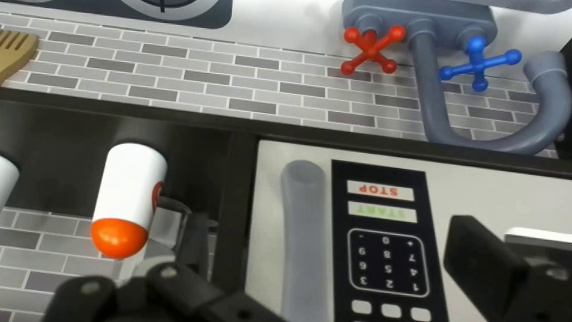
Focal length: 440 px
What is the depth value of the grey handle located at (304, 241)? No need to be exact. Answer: 17 cm.
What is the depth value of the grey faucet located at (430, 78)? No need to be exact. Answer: 35 cm.
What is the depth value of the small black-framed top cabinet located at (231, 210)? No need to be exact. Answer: 20 cm.
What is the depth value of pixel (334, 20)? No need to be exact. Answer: 41 cm.
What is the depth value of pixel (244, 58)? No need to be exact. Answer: 42 cm.
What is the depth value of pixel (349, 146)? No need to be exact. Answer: 23 cm.
